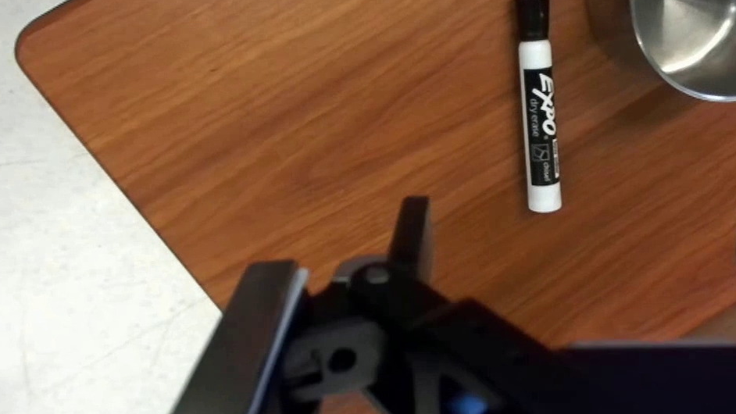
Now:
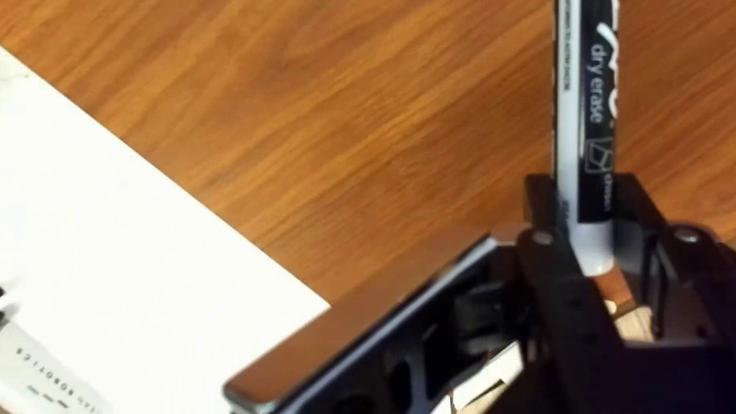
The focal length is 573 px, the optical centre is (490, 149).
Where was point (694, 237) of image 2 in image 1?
on the gripper
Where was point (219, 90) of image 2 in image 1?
[248, 197]
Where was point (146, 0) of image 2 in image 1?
[213, 124]
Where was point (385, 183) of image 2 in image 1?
hidden
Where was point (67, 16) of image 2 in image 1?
[148, 129]
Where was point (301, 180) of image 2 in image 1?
hidden
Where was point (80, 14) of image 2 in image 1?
[158, 129]
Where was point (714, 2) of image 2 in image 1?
[624, 170]
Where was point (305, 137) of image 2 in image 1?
[307, 242]
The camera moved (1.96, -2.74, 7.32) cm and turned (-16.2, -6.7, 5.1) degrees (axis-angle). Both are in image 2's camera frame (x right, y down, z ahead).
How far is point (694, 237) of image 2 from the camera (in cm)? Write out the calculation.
Same point in image 1: it moves with the camera, so can't triangulate
Depth ≈ 13.3 cm
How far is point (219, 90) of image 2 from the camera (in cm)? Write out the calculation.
Same point in image 1: (248, 197)
Lens distortion: small
Without the rotation = (248, 197) rotated by (16.2, 6.7, -5.1) degrees = (319, 53)
Disparity in x = 319 - 219 = 100 px
Pixels from centre = 319 - 490 = -171 px
Depth = (focal length × move right - pixels from centre × move ahead) / disparity = (573 × 1.96 - (-171) × 7.32) / 100 = (1123.08 - (-1251.72)) / 100 = 2374.8 / 100 = 23.7 cm
